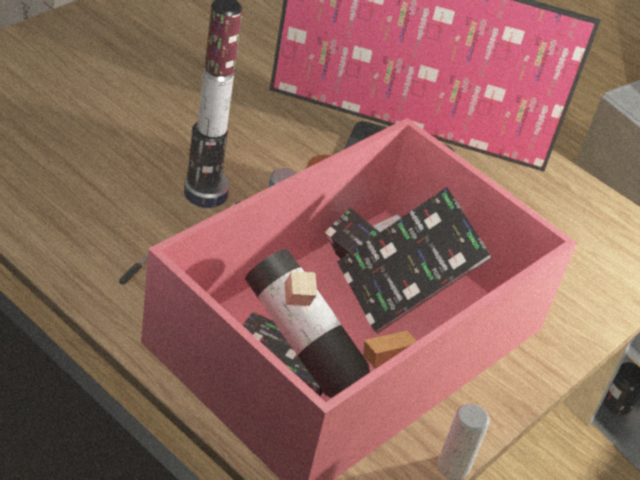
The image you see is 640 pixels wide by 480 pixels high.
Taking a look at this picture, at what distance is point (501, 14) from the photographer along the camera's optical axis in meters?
2.201

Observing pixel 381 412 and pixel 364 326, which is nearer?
pixel 381 412

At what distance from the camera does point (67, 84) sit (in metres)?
2.493

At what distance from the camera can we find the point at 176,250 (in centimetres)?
191.0

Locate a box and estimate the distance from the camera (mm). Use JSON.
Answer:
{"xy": [386, 347], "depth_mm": 1936}

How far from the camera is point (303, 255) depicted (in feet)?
7.302

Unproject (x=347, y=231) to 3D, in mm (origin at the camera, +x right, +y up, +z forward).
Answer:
(49, 15, 2155)

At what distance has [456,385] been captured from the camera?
203.9 cm

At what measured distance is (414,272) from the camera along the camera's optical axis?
6.774ft

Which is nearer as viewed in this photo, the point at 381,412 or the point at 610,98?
the point at 381,412

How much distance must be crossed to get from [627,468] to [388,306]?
127.0cm

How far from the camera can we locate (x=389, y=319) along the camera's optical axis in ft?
6.726

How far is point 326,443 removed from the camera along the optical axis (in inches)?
69.65

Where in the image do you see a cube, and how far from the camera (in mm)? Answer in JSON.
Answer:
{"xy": [300, 288], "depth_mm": 1911}

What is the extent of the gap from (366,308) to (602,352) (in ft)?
1.469

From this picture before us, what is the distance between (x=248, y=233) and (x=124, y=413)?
59.9 centimetres

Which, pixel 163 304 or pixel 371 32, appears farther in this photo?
pixel 371 32

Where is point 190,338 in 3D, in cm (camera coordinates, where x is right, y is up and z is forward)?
(-20.3, -15.4, 189.5)

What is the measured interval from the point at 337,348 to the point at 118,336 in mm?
378
